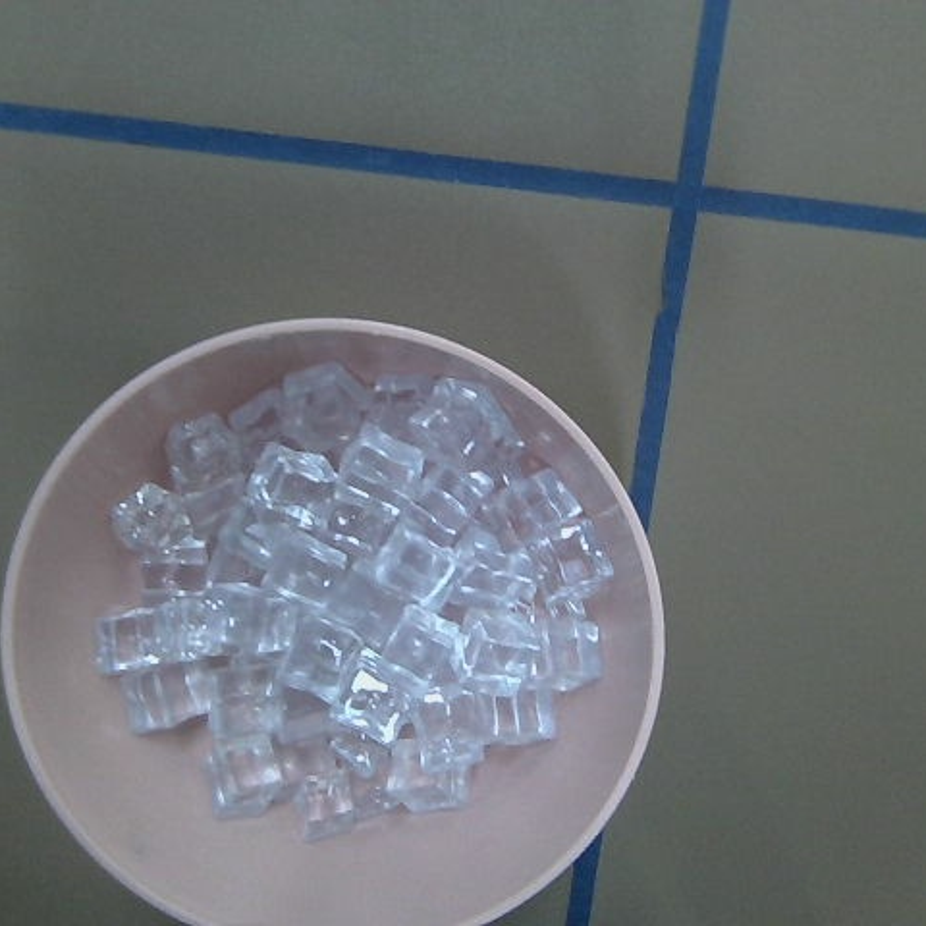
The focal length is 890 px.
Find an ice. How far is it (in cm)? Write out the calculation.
Location: (147, 519)
Edges: (119, 536), (183, 504)
Size in pixels = sqrt((183 - 119)**2 + (536 - 504)**2) = 72 px
Actual size ~ 2.4 cm
Distance = focal length * actual size / size in pixels = 890 * 2.4 / 72 = 29.7 cm
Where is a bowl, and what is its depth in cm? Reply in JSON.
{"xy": [126, 791], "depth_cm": 30.4}
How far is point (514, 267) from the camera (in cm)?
35.2
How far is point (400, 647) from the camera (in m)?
0.310
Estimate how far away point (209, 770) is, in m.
0.328
